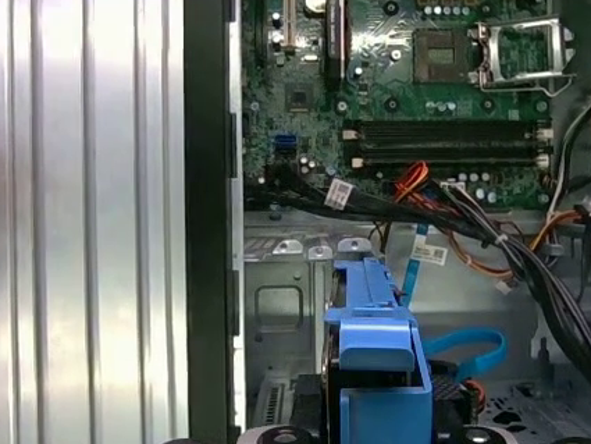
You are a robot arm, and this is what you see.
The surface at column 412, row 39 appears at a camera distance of 412 mm.
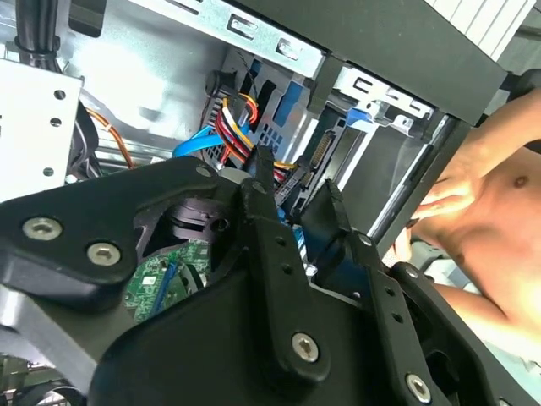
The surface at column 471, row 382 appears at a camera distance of 82 mm.
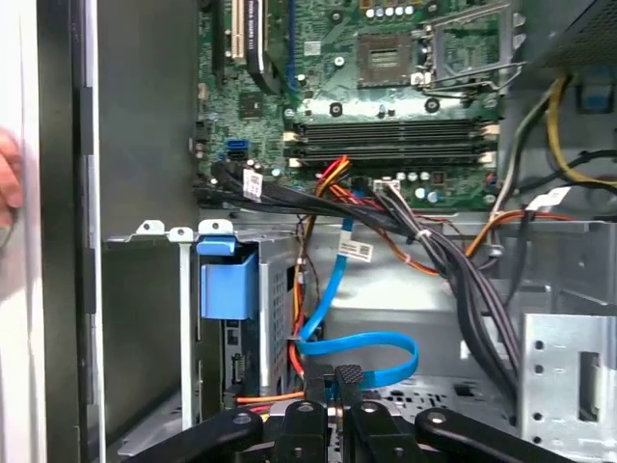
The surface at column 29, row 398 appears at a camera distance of 391 mm.
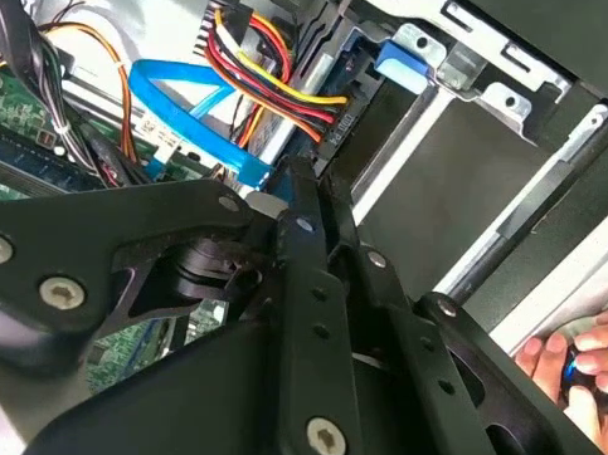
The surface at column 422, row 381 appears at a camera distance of 82 mm.
